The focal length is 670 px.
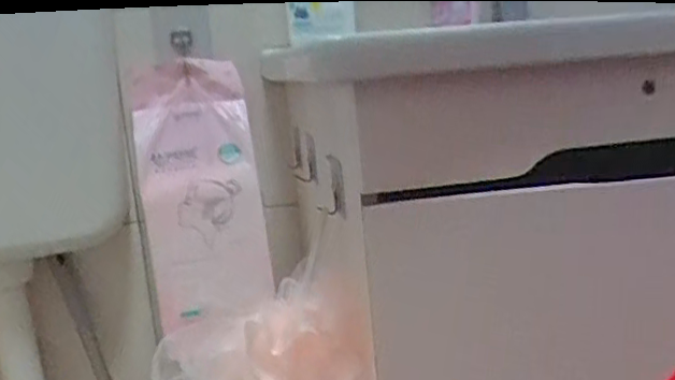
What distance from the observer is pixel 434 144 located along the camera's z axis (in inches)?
26.20

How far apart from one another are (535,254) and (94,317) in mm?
607

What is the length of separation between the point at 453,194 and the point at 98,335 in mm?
607

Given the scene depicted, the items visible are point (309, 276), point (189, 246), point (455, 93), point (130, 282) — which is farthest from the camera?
point (130, 282)

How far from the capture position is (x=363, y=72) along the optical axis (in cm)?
61.7

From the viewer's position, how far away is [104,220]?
37.38 inches

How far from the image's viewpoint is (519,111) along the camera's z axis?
0.502m

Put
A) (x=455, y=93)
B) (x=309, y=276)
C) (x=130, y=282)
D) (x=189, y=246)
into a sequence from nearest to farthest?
1. (x=455, y=93)
2. (x=309, y=276)
3. (x=189, y=246)
4. (x=130, y=282)

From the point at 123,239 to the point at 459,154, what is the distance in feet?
1.736

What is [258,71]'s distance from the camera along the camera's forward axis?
37.38 inches

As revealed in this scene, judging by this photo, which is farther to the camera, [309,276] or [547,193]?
[309,276]

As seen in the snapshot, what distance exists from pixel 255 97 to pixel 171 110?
0.128m

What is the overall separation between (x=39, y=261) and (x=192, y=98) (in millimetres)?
297

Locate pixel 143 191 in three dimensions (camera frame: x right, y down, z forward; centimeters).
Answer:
(-25.5, 0.2, 88.1)

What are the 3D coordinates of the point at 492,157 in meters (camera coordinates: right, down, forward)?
(0.149, -0.031, 0.642)

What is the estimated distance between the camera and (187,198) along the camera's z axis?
87.8cm

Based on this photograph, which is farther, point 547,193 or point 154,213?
point 154,213

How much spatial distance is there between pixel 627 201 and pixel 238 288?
0.474m

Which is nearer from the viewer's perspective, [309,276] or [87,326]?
[309,276]

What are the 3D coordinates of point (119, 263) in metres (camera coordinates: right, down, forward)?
(-0.311, 0.105, 0.958)

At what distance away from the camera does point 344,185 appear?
2.024 ft

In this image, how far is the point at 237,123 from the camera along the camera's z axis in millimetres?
917

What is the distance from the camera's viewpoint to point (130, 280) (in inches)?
37.98
